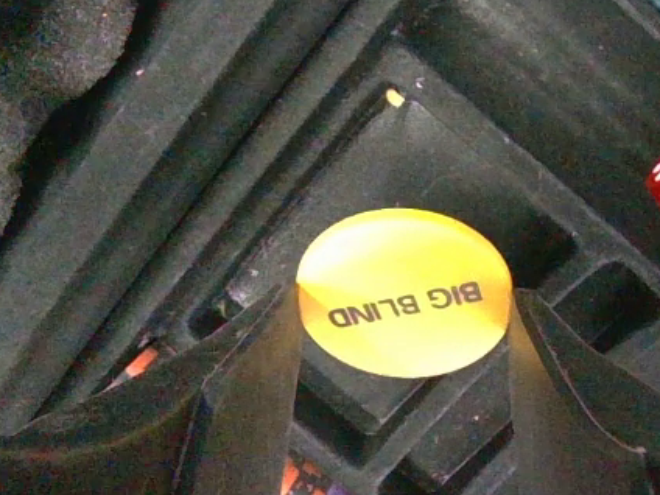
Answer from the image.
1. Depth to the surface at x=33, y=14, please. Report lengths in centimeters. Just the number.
14.5
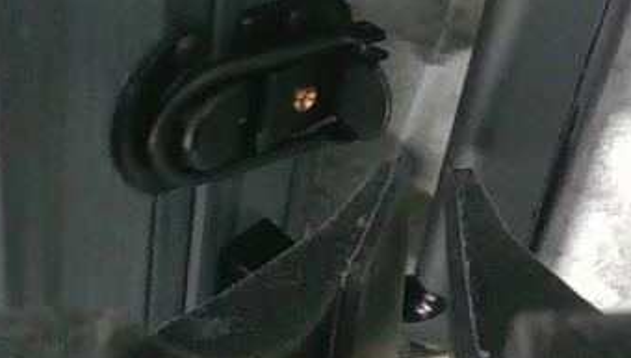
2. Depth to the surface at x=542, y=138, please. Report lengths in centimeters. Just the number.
15.2
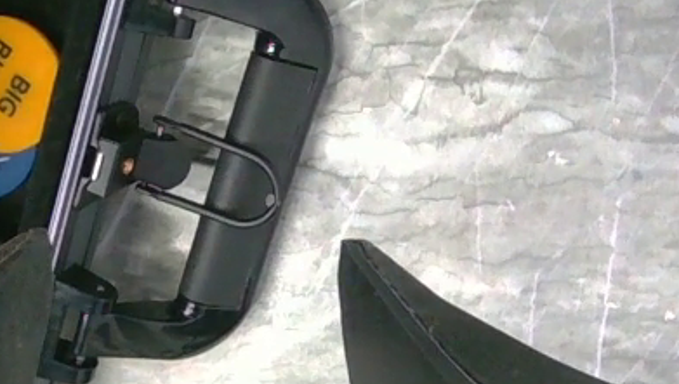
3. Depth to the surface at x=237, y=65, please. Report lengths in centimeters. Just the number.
25.9
